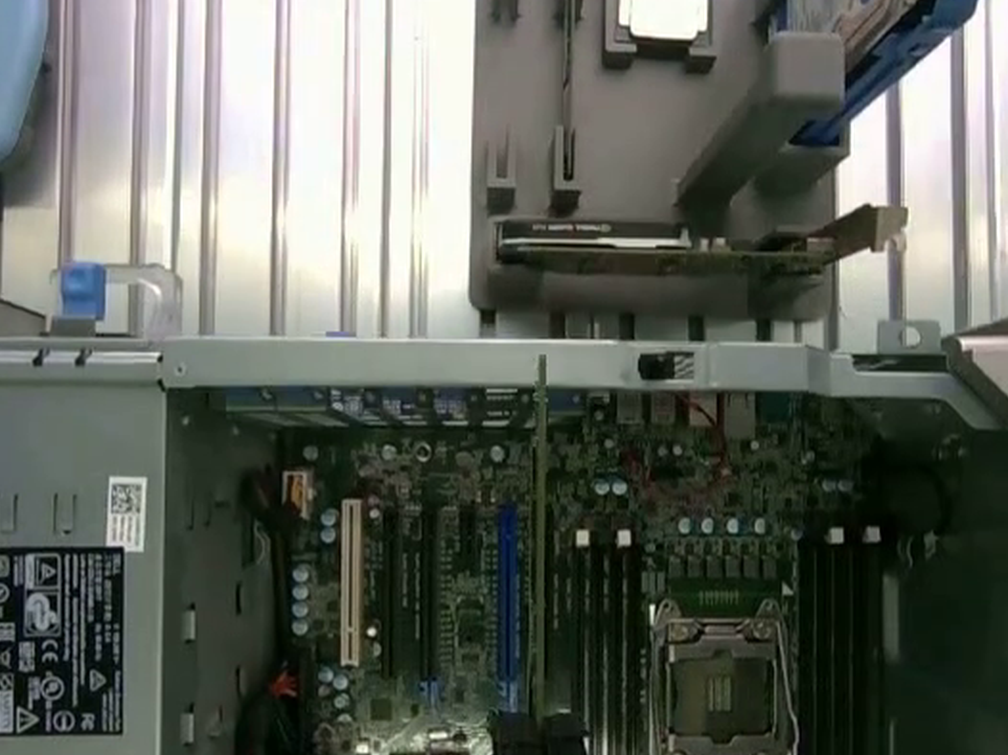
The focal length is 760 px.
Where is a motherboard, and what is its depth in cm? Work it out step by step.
Pixel: (644, 562)
Opposite edges: (289, 599), (871, 603)
Size in pixels = sqrt((871 - 289)^2 + (603 - 599)^2) = 582 px
True size ≈ 31.5 cm
Distance = focal length * true size / size in pixels = 760 * 31.5 / 582 = 41.1 cm
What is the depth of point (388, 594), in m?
0.401
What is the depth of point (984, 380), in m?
0.272
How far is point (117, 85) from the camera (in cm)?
42.4
